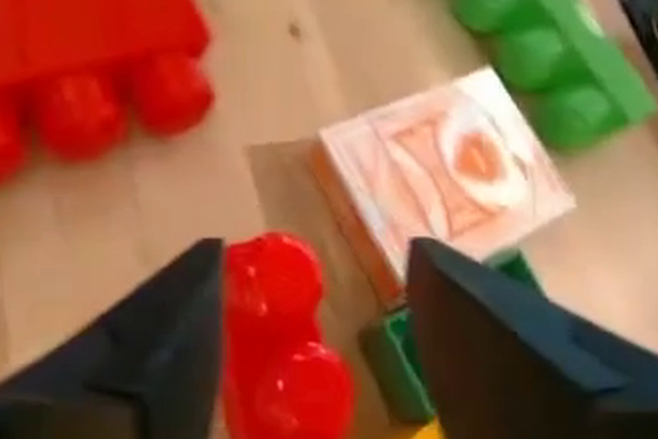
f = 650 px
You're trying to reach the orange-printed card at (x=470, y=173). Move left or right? Right
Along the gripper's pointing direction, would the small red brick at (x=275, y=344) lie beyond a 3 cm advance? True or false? True
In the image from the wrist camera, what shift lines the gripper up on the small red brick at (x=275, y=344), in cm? 0.8 cm to the left; 5.5 cm down
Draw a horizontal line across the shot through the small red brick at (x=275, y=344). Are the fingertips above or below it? Above
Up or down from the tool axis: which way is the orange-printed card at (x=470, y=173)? Down
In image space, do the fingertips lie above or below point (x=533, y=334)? Above
